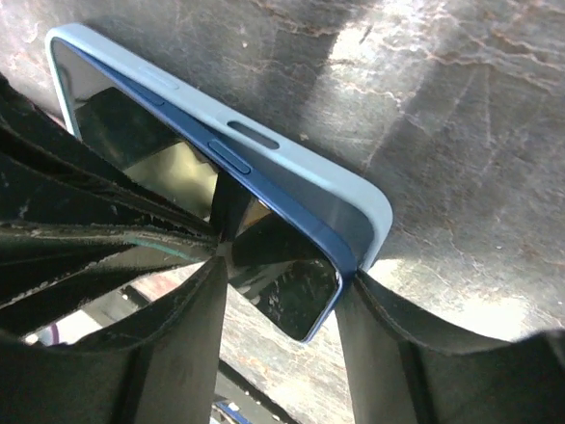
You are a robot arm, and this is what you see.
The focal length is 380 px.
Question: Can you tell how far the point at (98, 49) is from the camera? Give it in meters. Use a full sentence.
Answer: The point at (98, 49) is at a depth of 0.137 m.

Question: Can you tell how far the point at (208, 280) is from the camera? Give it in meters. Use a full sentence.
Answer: The point at (208, 280) is at a depth of 0.113 m.

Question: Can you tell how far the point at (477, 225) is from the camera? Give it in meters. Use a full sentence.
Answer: The point at (477, 225) is at a depth of 0.111 m.

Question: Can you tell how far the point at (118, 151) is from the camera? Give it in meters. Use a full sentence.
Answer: The point at (118, 151) is at a depth of 0.157 m.

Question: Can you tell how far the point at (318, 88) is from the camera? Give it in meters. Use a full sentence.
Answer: The point at (318, 88) is at a depth of 0.112 m.

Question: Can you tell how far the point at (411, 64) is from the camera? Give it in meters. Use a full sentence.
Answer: The point at (411, 64) is at a depth of 0.094 m.

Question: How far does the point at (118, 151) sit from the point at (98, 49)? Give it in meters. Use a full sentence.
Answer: The Euclidean distance from the point at (98, 49) to the point at (118, 151) measures 0.040 m.

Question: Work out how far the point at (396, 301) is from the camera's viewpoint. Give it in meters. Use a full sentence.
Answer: The photo places the point at (396, 301) at a depth of 0.096 m.

